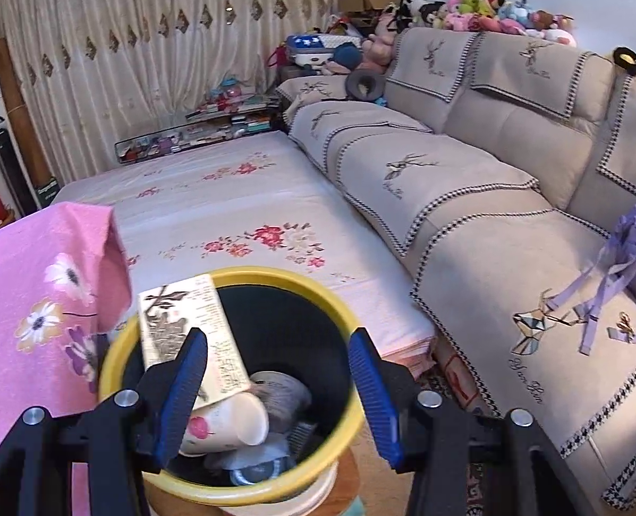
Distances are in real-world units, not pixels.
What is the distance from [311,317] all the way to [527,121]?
112.5 centimetres

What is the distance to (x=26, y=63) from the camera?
1439 millimetres

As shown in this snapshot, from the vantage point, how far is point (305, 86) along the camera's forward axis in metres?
1.76

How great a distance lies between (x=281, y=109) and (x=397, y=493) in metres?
2.24

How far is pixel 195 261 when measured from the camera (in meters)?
1.08

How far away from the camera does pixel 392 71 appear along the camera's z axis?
1693mm

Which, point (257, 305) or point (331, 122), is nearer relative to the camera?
point (257, 305)

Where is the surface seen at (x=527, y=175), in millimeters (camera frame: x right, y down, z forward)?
(728, -274, 926)

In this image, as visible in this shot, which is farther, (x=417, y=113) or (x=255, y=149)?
(x=255, y=149)

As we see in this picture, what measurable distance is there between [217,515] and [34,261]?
0.69 meters

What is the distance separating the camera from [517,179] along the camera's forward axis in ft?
2.96

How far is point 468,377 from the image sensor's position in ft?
2.33

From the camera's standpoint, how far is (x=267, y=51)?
2188 millimetres

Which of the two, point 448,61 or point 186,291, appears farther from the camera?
point 448,61

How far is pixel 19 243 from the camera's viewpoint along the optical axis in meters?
0.29

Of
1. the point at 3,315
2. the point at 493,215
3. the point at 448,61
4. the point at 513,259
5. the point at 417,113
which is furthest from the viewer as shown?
the point at 417,113

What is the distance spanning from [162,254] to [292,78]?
1360 millimetres

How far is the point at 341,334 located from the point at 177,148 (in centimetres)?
222.2

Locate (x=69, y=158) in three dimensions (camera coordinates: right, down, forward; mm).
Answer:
(-2040, -844, 2053)

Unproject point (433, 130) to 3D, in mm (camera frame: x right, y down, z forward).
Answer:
(570, -607, 1428)

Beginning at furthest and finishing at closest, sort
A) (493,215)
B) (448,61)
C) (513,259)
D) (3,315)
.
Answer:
1. (448,61)
2. (493,215)
3. (513,259)
4. (3,315)

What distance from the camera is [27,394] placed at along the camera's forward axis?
0.508 feet

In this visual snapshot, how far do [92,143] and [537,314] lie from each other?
2944 mm
